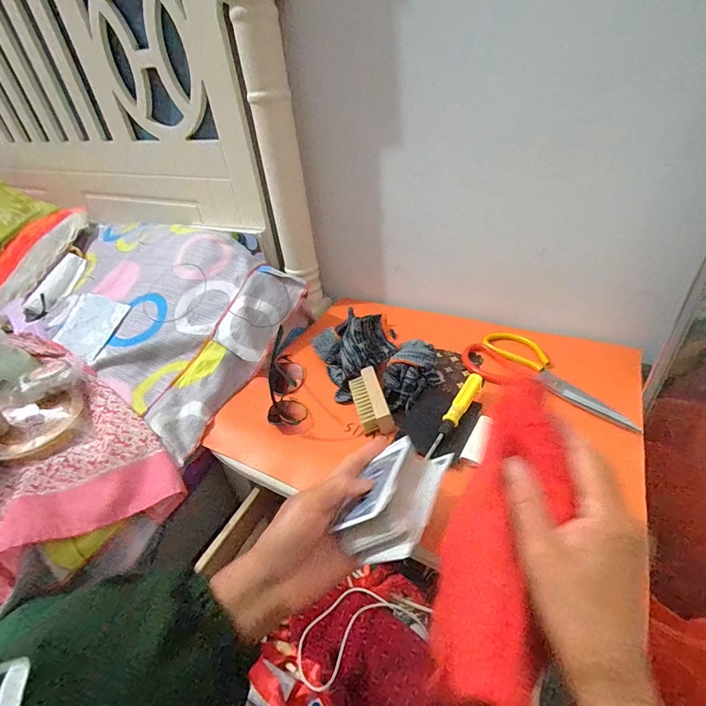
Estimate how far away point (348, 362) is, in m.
0.518
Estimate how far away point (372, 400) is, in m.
0.476
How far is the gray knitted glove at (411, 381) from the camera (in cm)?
51.8
